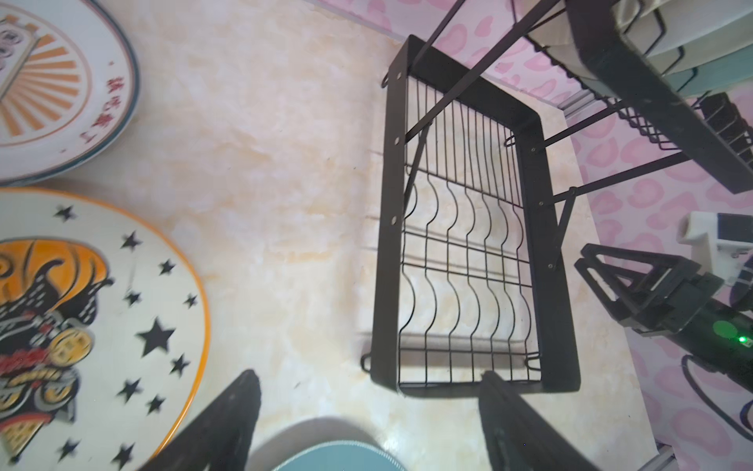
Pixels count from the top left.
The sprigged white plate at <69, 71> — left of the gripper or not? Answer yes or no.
Yes
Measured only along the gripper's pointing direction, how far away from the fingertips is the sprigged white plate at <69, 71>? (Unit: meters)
Approx. 0.210 m.
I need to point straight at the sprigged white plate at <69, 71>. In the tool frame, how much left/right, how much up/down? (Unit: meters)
0.259 m left / 0.105 m up.
